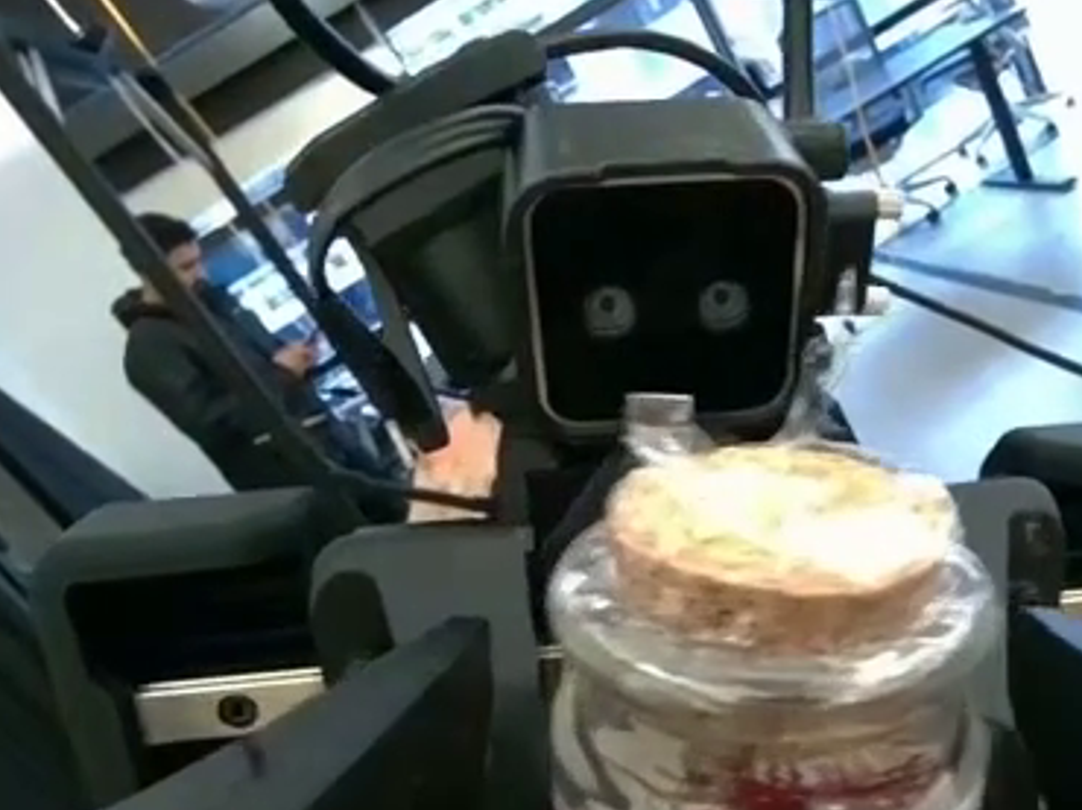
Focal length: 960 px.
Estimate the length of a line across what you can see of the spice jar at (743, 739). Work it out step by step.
Actual size: about 3.7 cm
Edge pixels: (554, 739), (984, 739)
Apparent size = 984 - 554 = 430 px
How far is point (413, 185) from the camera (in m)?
0.19
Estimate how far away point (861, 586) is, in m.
0.07
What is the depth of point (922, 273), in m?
4.27
